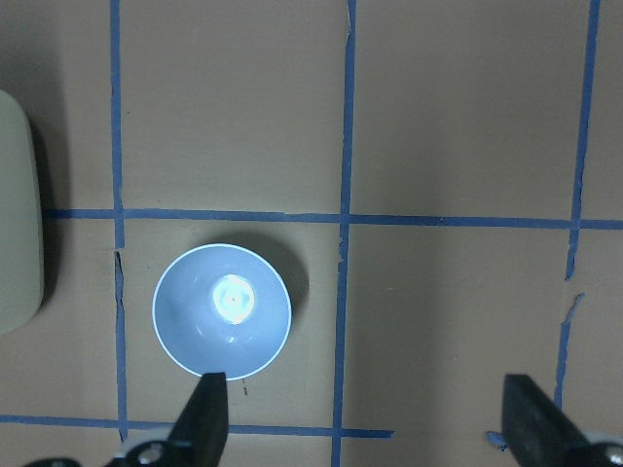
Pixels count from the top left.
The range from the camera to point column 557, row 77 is 45.4 cm.
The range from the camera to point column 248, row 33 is 46.1 cm.
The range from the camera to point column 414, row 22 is 45.4 cm.
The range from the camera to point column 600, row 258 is 47.3 cm.
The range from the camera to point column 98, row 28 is 46.7 cm.
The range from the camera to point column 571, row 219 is 47.0 cm.
